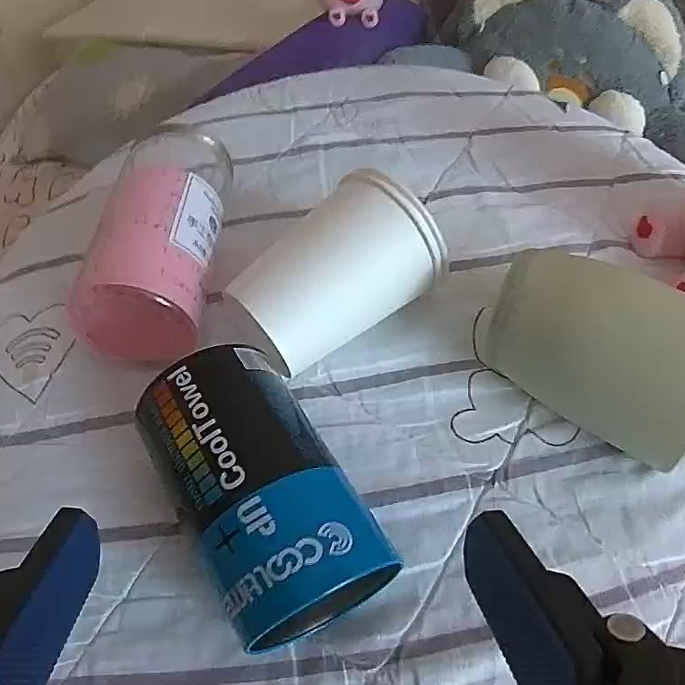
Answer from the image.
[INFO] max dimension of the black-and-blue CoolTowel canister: 12 centimeters.
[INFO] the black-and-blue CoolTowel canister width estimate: 5 centimeters.
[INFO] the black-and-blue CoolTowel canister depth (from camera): 17 centimeters.
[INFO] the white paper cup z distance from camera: 24 centimeters.
